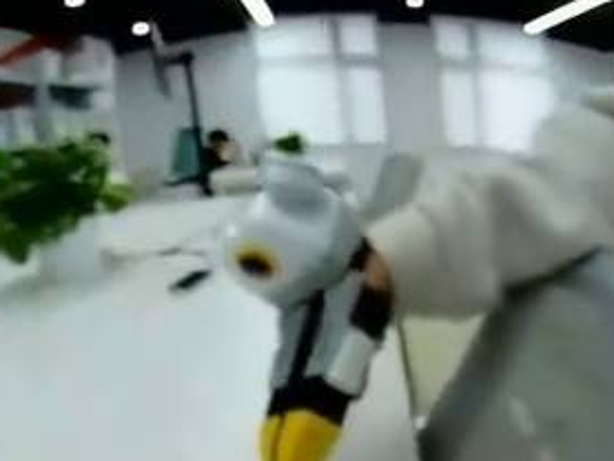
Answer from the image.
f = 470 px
1. At what distance from the camera does the spot at x=497, y=47 appear? Reply in plain English.
The spot at x=497, y=47 appears at a camera distance of 5.123 meters.
2. How far away from the viewer does the spot at x=187, y=313 sit? Reply in plain English.
From the lens, the spot at x=187, y=313 is about 0.655 meters away.
3. Estimate the distance from the camera to the spot at x=346, y=284. Reply in plain English.
The estimated depth of the spot at x=346, y=284 from the camera is 0.278 meters.
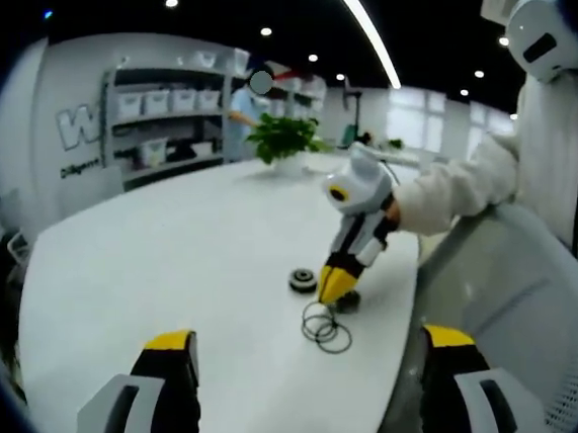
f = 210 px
4. At what distance from the camera does the spot at x=231, y=354 appear? Reply in plain English.
The spot at x=231, y=354 appears at a camera distance of 0.197 meters.
5. How far away from the viewer does the spot at x=235, y=214 sit? Reply in plain English.
From the lens, the spot at x=235, y=214 is about 0.572 meters away.
6. Estimate the distance from the camera to the spot at x=267, y=282. Reply in plain English.
The estimated depth of the spot at x=267, y=282 from the camera is 0.318 meters.
